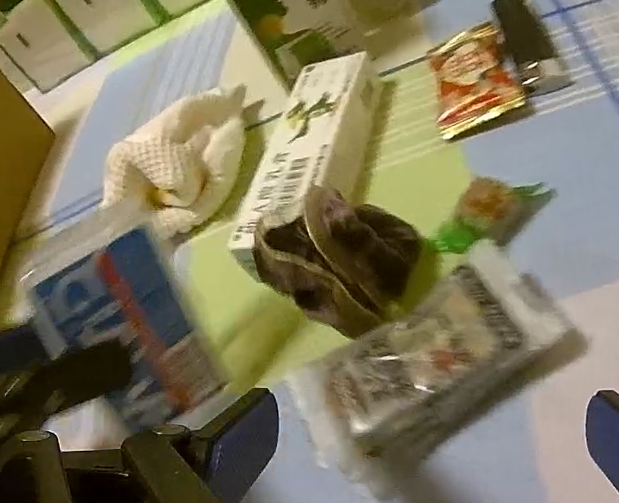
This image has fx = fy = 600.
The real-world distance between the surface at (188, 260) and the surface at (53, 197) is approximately 191 mm.
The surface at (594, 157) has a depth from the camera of 234 mm.
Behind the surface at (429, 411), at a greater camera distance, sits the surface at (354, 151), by 107 mm.
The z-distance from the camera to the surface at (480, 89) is 274 mm.
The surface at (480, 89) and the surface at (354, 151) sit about 67 mm from each other.
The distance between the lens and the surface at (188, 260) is 321 mm.
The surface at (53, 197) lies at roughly 447 mm from the camera.
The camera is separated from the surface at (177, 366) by 213 mm.
